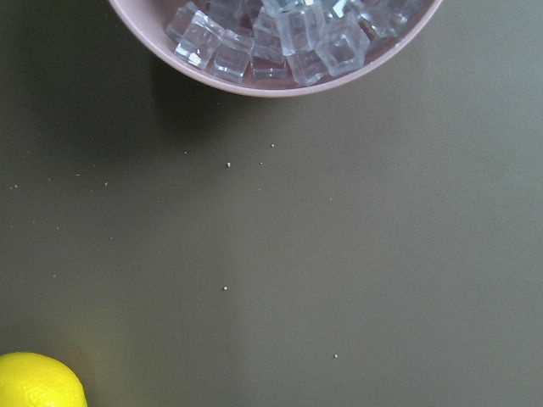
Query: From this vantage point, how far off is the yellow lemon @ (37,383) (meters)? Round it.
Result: It's roughly 0.28 meters from the lens.
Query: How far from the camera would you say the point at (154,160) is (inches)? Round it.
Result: Its depth is about 12 inches.
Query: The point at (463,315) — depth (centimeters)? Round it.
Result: The camera is 32 centimeters from the point at (463,315).
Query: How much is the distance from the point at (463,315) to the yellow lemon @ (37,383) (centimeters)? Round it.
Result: Estimated: 33 centimeters.
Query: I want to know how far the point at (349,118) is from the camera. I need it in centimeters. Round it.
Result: Close to 30 centimeters.
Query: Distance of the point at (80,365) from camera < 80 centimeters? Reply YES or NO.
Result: YES
